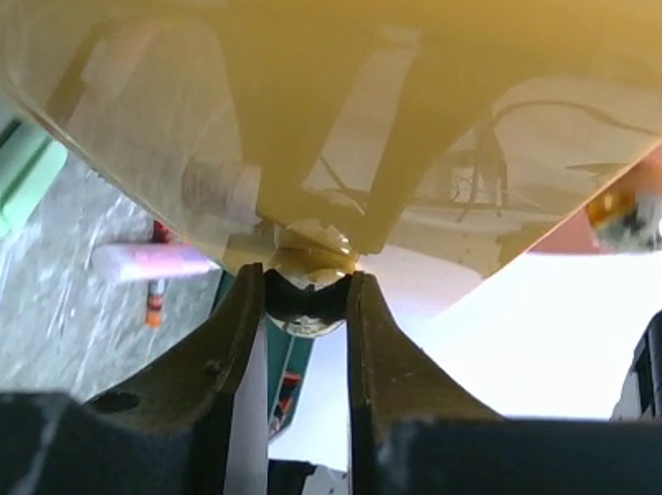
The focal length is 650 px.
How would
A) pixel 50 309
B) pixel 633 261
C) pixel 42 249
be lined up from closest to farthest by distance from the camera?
pixel 42 249 → pixel 50 309 → pixel 633 261

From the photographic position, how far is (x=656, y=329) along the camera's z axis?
14.57 inches

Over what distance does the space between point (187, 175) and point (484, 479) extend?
95mm

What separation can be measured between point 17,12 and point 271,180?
48mm

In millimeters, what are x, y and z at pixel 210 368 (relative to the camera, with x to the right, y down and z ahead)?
(-16, 16, 89)

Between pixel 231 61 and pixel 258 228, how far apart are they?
5.8 centimetres

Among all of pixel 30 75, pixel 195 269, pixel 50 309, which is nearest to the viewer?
pixel 30 75

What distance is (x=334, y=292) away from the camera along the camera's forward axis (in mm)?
136

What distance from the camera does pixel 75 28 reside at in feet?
0.265

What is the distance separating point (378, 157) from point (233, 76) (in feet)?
0.090

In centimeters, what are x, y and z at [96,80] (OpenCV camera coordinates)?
(-3.3, -2.4, 9.1)

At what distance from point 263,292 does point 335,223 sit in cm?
2.0

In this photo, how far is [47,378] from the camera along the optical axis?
13.36 inches

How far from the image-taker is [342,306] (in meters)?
0.137

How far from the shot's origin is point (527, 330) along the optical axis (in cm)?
92.3

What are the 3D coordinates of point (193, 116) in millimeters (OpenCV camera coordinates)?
(-21, -20, 96)

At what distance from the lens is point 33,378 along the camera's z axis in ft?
1.069

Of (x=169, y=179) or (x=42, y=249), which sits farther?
(x=42, y=249)

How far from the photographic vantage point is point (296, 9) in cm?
7.1

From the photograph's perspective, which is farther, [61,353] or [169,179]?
[61,353]

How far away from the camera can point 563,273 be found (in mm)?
904

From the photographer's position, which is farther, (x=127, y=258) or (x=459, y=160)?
(x=127, y=258)

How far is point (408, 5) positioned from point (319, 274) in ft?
0.255
